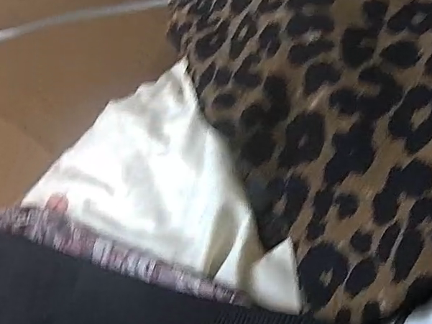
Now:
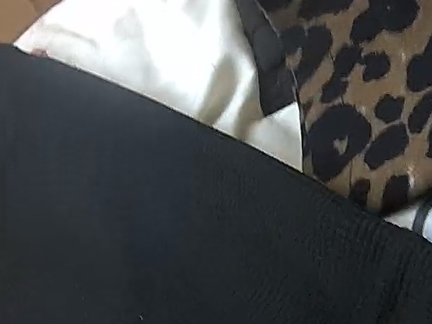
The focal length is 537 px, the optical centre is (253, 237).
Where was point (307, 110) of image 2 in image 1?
[296, 249]
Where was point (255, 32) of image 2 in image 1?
[247, 177]
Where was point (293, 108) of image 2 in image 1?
[287, 244]
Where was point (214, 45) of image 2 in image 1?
[213, 193]
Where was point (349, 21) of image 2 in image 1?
[321, 168]
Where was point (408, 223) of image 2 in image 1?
out of view
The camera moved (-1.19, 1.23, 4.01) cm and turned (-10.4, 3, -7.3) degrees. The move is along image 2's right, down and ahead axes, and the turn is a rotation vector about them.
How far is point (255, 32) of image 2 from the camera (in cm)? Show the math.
In image 1: (247, 177)
Lens distortion: too large to triangulate
Depth ≈ 24.5 cm
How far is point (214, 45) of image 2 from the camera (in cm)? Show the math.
In image 1: (213, 193)
Lens distortion: too large to triangulate
Depth ≈ 25.7 cm
